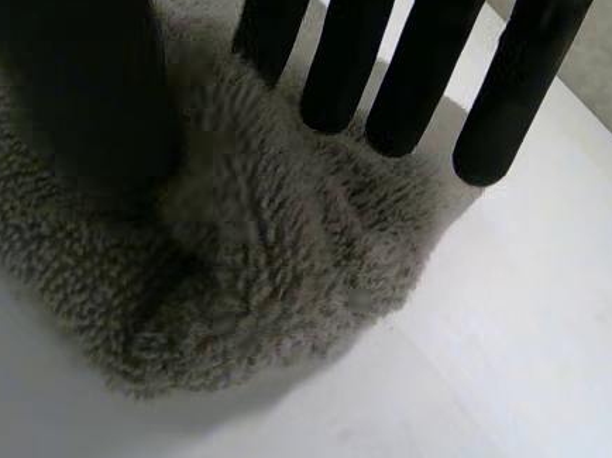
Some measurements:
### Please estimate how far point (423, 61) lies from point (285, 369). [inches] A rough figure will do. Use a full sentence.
The vector from point (423, 61) to point (285, 369) has a length of 4in.

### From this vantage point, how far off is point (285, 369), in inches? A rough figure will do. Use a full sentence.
The distance from the camera to point (285, 369) is 6in.

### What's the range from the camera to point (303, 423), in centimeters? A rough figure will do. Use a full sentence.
Point (303, 423) lies at roughly 15cm from the camera.

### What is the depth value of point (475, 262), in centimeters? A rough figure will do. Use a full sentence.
Looking through the camera, point (475, 262) is about 25cm away.

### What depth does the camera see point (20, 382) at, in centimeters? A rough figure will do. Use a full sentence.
Seen from the camera, point (20, 382) lies at a depth of 11cm.

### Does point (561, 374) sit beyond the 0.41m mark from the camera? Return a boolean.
False

